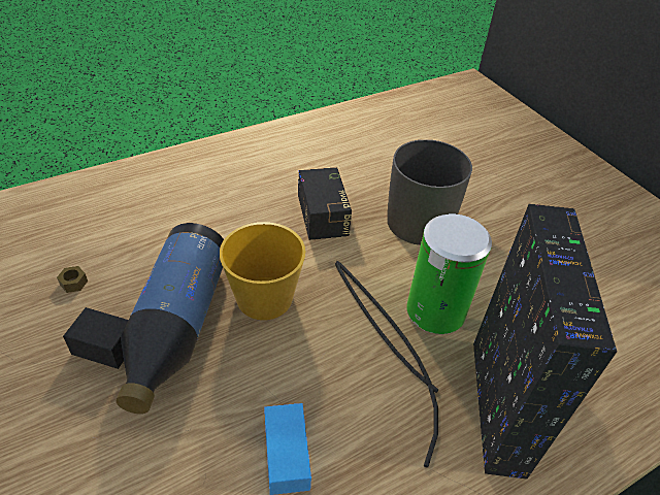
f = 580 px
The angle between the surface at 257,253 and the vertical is 11 degrees.
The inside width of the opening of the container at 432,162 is 0.089 meters.
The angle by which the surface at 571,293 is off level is 0 degrees.
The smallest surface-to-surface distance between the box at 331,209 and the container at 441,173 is 0.051 meters.
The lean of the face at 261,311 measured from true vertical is 10 degrees.
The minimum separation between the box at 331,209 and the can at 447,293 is 0.117 meters.
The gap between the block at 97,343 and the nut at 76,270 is 0.055 meters.
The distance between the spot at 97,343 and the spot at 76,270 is 0.126 meters.
